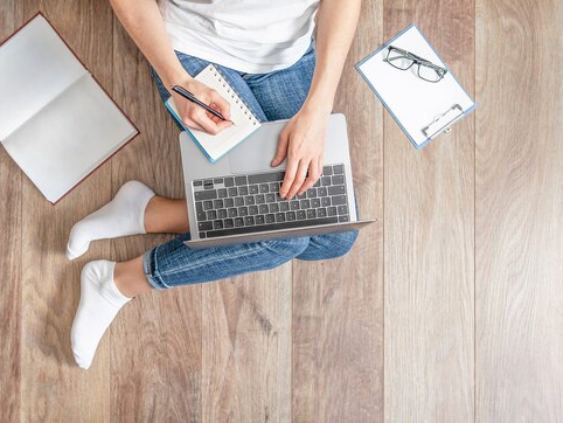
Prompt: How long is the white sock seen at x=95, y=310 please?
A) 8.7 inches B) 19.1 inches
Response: A

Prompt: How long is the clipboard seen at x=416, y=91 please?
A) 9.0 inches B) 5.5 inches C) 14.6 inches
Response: A

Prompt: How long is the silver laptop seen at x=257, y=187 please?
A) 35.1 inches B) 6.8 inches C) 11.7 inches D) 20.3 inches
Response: C

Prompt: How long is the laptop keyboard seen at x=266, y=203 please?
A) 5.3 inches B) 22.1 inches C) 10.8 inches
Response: C

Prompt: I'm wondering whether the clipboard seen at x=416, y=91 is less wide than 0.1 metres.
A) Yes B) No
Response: B

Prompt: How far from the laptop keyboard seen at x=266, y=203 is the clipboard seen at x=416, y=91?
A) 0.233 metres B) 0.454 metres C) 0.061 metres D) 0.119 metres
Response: B

